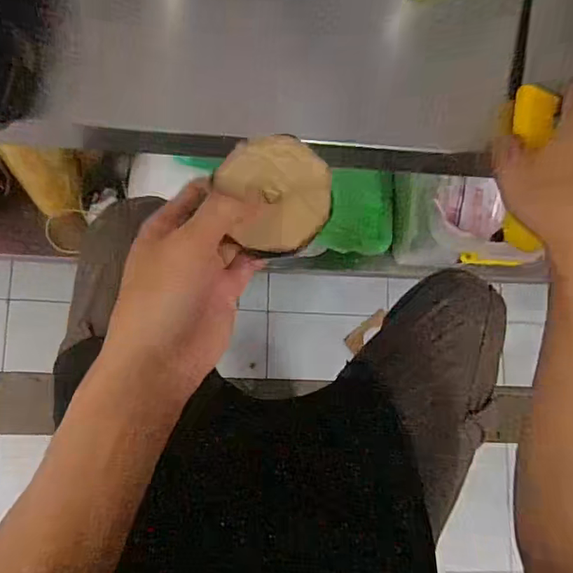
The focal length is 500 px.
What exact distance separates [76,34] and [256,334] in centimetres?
69.8

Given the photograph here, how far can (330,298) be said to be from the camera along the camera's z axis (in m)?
1.247

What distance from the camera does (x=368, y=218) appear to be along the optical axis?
1013 millimetres

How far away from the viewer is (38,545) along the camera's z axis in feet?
0.877

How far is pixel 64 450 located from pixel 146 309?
0.096 m

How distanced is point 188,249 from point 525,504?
11.43 inches

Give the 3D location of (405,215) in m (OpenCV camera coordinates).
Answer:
(0.229, -0.138, 1.023)

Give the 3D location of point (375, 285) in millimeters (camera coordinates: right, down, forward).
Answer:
(209, -1, 1237)

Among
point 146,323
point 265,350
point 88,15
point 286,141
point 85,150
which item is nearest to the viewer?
point 146,323

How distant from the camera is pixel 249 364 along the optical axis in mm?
1161

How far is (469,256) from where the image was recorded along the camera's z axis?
94.5 centimetres

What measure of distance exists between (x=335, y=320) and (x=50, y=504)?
1.016 meters

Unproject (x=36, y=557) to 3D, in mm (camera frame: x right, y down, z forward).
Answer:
(-142, 154, 266)

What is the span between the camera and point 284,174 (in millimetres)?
307

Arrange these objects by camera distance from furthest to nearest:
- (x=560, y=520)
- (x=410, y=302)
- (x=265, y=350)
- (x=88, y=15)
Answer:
(x=265, y=350) → (x=88, y=15) → (x=410, y=302) → (x=560, y=520)

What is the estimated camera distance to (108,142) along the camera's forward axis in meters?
0.909

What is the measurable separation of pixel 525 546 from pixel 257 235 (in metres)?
0.282

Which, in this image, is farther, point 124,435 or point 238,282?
point 238,282

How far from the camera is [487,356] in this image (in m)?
0.594

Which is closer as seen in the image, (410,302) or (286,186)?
(286,186)

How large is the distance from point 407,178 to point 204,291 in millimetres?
761

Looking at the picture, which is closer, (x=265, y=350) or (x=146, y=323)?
(x=146, y=323)

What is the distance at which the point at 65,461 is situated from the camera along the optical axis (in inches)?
10.43
